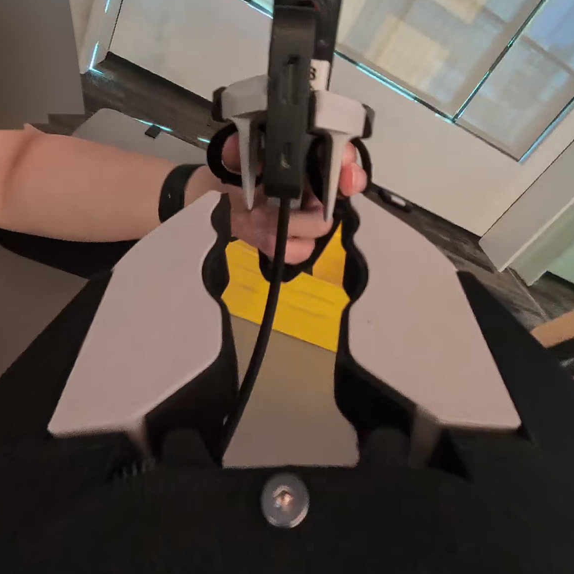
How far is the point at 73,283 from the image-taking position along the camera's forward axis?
0.400m

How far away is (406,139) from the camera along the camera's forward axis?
115.76 inches

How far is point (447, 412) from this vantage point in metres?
0.068

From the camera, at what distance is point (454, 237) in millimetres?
3383

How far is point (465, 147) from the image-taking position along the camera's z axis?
3.000 m

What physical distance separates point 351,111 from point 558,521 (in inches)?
6.20

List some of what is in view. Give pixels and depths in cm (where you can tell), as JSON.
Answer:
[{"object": "cable", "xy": [263, 326]}, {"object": "yellow bin", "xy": [278, 300]}, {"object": "switch", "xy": [286, 113], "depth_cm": 12.7}]

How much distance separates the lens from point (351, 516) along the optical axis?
0.054 m

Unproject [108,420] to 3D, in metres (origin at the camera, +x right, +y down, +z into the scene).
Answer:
(-0.028, 0.020, 0.068)

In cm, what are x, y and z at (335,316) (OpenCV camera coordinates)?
(5.5, 2.7, 46.9)

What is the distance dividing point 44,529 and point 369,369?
0.050 meters

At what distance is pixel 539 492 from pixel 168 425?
0.055m

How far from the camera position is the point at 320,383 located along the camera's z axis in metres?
0.478

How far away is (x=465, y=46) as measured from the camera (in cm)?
254.1
